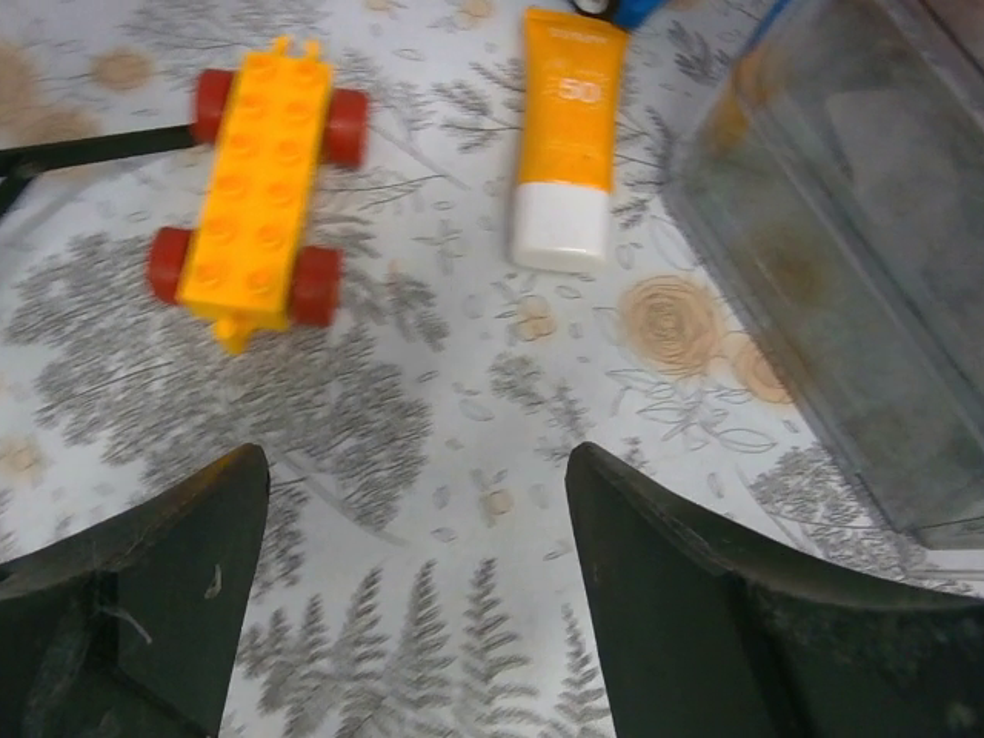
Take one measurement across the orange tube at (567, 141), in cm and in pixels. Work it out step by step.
Real span ≈ 3.4 cm
Edge pixels: (522, 137), (614, 146)
Span in pixels = √((614 - 522)² + (146 - 137)²) = 92 px
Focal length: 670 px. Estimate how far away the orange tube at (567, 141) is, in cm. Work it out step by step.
Depth = focal length × real span / span in pixels = 670 × 3.4 / 92 = 24.8 cm
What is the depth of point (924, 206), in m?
0.167
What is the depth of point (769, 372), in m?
0.243
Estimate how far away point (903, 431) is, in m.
0.203
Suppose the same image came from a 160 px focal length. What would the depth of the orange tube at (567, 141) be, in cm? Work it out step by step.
Depth = focal length × real span / span in pixels = 160 × 3.4 / 92 = 5.9 cm
